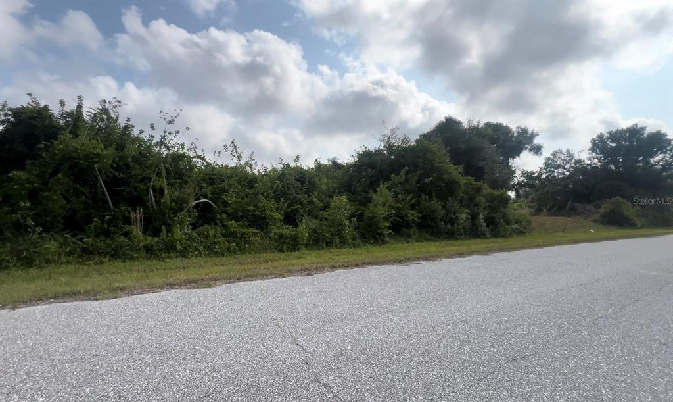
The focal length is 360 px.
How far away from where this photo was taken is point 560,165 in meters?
49.8

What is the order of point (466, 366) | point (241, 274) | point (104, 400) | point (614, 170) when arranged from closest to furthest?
1. point (104, 400)
2. point (466, 366)
3. point (241, 274)
4. point (614, 170)

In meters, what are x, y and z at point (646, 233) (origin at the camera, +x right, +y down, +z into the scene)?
(22.92, 2.38, 26.55)

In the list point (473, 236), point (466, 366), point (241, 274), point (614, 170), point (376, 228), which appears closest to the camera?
point (466, 366)

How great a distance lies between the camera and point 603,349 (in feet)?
13.0

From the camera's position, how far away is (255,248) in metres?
11.6

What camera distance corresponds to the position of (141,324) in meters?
4.47

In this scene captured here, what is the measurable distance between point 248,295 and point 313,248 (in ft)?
22.4

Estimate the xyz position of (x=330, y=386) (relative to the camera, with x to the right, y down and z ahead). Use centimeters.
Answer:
(-5, 157, 303)

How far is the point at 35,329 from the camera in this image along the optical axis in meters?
4.30

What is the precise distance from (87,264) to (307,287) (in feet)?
21.1

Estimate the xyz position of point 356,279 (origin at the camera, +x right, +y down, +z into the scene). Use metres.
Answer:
(0.41, 1.62, 7.42)

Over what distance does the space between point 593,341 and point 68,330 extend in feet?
20.2

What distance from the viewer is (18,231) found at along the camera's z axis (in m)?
9.68

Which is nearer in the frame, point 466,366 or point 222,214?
point 466,366

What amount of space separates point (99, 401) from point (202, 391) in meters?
0.76

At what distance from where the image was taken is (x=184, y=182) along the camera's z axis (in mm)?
13211

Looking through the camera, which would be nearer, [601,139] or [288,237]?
[288,237]

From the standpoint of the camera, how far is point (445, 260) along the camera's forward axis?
33.9 ft

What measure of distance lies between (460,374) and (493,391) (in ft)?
1.06

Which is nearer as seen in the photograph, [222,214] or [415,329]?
[415,329]

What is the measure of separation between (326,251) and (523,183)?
52.1 metres

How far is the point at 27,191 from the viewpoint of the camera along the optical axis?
32.8 feet
